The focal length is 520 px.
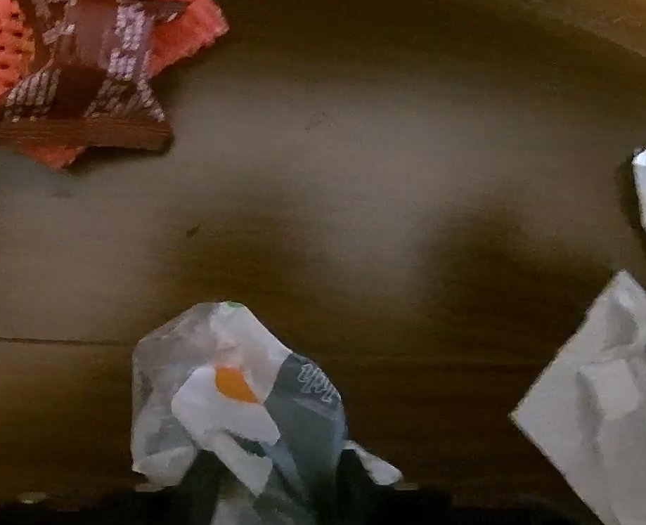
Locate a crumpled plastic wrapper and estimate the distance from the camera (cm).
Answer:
(240, 403), 12.7 cm

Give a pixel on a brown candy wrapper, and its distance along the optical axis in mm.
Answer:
(86, 79), 136 mm

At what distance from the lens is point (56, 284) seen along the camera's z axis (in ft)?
0.511

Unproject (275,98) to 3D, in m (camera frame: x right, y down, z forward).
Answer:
(-0.015, -0.055, 0.170)

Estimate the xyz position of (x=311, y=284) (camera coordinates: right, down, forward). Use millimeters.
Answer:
(-4, 7, 173)

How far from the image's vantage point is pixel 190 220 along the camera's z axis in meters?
0.165

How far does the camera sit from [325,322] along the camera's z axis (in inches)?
6.88

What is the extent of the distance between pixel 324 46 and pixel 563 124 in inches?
3.84

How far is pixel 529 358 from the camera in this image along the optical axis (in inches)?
7.60

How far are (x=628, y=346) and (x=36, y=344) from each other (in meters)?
0.230

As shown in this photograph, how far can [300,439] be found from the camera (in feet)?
0.416

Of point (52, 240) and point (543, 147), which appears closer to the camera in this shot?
point (52, 240)

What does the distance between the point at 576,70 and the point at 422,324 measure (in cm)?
12.8

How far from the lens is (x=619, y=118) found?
198 millimetres

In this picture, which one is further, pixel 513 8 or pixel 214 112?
pixel 513 8

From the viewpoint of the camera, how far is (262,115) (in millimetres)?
169

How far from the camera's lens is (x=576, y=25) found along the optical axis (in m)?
0.195

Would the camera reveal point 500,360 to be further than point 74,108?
Yes

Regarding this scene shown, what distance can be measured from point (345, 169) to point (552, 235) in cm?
8.5
